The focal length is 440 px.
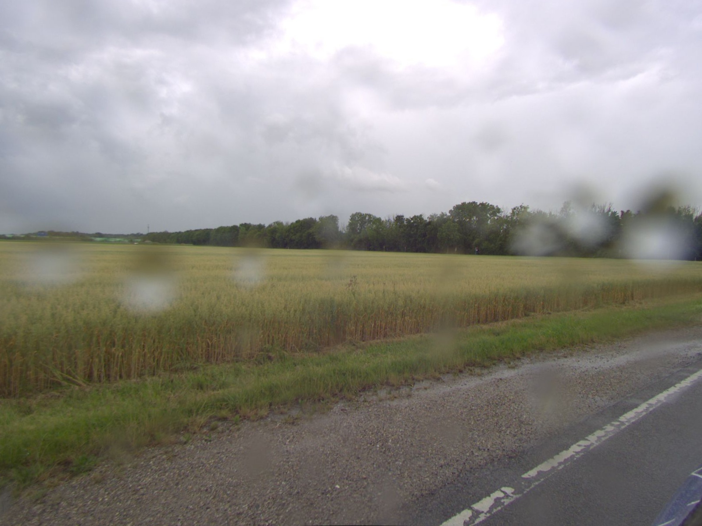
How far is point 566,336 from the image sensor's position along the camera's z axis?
792 centimetres

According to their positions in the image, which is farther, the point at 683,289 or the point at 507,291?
the point at 683,289

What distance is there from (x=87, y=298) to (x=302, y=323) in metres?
3.54

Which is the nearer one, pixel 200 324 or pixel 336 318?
pixel 200 324

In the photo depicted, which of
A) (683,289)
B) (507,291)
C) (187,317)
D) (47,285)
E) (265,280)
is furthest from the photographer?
(683,289)

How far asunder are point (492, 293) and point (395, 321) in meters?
3.84

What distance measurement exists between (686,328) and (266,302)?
8924mm

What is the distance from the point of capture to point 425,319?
1000cm

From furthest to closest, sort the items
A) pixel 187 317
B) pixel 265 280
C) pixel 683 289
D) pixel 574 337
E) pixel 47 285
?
pixel 683 289 → pixel 265 280 → pixel 47 285 → pixel 574 337 → pixel 187 317

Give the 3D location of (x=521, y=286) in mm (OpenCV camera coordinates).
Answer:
(5132, 663, 13073)

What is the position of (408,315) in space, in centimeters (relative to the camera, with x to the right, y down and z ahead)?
(129, 115, 984)

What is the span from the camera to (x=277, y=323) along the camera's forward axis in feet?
25.5

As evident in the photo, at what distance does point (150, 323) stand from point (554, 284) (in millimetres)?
12389

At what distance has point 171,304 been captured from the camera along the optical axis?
6949 millimetres

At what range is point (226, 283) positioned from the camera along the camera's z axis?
10087 millimetres

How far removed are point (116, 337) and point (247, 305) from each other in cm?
218

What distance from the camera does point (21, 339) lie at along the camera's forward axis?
540cm

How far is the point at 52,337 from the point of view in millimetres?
5719

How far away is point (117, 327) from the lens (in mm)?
6043

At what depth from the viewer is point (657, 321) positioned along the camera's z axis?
9.69 meters

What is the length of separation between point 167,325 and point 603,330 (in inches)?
314

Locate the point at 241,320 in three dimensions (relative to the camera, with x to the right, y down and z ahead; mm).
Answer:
(-1851, 928, 7376)

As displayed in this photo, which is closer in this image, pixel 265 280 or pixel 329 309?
pixel 329 309
